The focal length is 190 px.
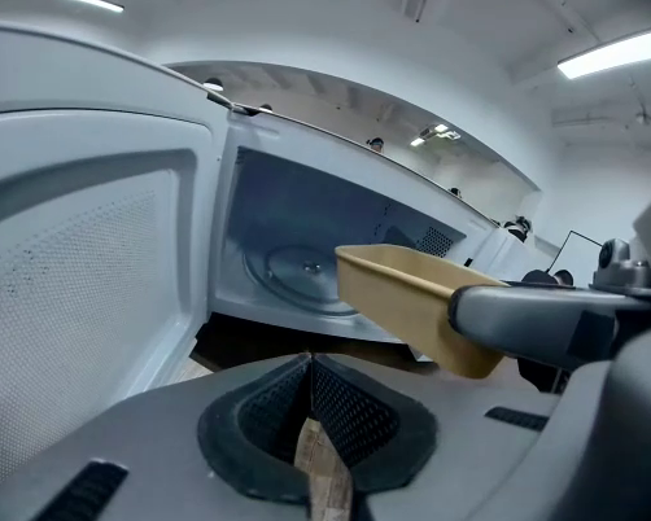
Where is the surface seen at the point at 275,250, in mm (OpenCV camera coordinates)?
(-98, -19, 375)

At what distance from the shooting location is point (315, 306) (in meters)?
0.288

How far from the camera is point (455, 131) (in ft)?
7.195

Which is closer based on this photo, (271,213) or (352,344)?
(352,344)

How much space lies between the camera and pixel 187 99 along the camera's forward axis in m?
0.070

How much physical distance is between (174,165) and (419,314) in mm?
182

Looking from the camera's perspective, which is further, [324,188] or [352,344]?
[324,188]

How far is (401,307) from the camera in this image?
0.433 ft

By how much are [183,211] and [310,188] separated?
0.344 metres

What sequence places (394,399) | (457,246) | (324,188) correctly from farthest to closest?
(324,188) > (457,246) > (394,399)

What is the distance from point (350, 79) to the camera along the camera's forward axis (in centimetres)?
198.4

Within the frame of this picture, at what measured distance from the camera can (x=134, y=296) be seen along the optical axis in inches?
3.71

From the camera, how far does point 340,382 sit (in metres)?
0.083

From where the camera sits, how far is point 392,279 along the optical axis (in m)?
0.134

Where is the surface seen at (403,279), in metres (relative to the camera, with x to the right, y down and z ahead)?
(0.053, 0.013, 0.128)

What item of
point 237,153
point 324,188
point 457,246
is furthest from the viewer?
point 324,188

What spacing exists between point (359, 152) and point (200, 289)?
20.6cm

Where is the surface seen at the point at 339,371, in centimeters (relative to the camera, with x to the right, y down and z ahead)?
(0.7, 5.3, 8.7)

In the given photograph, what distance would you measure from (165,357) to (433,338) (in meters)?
0.223

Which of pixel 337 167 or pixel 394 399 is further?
pixel 337 167

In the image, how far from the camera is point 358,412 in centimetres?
7.2

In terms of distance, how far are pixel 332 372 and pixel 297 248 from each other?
0.346 m

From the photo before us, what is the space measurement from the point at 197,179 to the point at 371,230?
42.0cm
